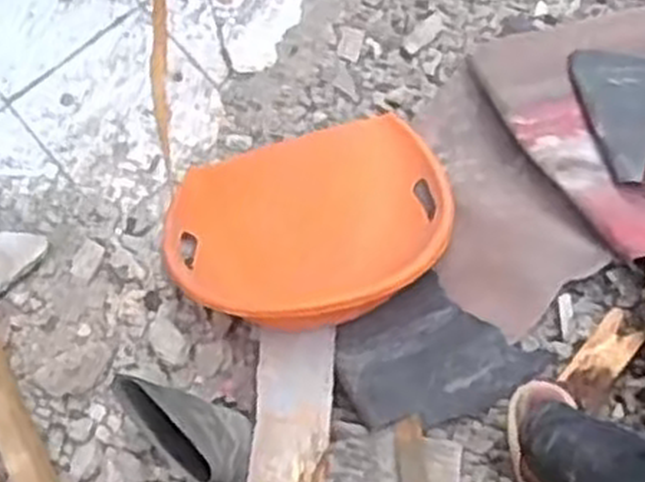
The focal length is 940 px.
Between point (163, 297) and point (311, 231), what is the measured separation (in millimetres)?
281

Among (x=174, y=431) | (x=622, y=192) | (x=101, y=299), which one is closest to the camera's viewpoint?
(x=174, y=431)

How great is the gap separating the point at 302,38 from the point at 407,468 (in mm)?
822

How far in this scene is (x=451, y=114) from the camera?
5.155 ft

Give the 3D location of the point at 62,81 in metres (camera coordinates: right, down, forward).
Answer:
(-0.494, -0.305, 1.746)

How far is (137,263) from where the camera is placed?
153.1 centimetres

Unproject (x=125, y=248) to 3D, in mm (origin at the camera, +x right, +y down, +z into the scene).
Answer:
(-336, 14, 1582)

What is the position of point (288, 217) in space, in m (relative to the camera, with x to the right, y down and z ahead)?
(-0.060, -0.041, 1.610)

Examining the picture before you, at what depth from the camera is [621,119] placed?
1396 millimetres

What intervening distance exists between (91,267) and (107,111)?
324 mm

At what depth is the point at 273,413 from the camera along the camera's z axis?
4.505ft

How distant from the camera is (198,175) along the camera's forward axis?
1609 millimetres

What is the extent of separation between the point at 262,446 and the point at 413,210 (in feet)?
1.56

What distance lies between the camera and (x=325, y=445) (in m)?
1.37

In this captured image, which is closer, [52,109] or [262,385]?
[262,385]

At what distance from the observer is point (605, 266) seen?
1.35 metres

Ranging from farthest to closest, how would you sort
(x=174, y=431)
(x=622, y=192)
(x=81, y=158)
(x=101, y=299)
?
(x=81, y=158)
(x=101, y=299)
(x=622, y=192)
(x=174, y=431)

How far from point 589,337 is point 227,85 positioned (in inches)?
31.40

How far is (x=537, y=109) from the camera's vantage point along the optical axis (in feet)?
4.81

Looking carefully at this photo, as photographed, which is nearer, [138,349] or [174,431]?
[174,431]

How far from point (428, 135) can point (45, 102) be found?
2.356ft

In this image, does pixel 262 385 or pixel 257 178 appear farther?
pixel 257 178

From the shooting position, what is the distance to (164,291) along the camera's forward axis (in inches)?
58.89
